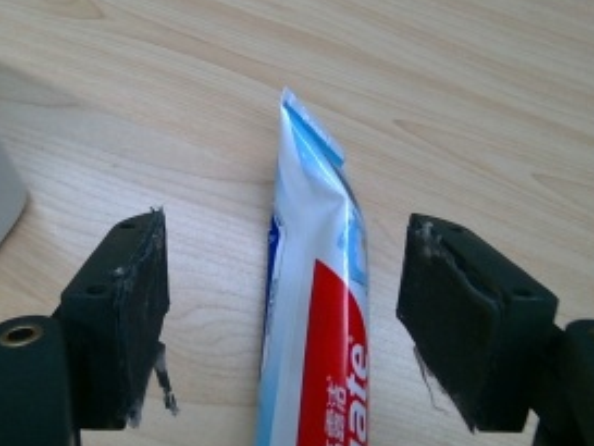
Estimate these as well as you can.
distance the toothpaste tube @ (318, 331) and point (7, 360)
(in centimetres) No need to be exact.
Answer: 11
What's the distance to the toothpaste tube @ (318, 331) from the camera position in centimetres? No need to be exact.
Answer: 16
Range to point (523, 164) in centimetres? No need to be exact.
Answer: 26
What's the depth of point (421, 183) in this frame in centimetres? No need to be exact.
Answer: 24
point (299, 423) further than 10 cm from cam
Answer: yes
Does point (423, 135) appear closer to the camera than point (7, 360) in this picture?
Answer: no
Please report the distance between the lens and point (188, 444). (in centimetres) No need to be exact.
Answer: 17
camera to point (283, 379) distance pls
(in centimetres) No need to be exact.
Answer: 16
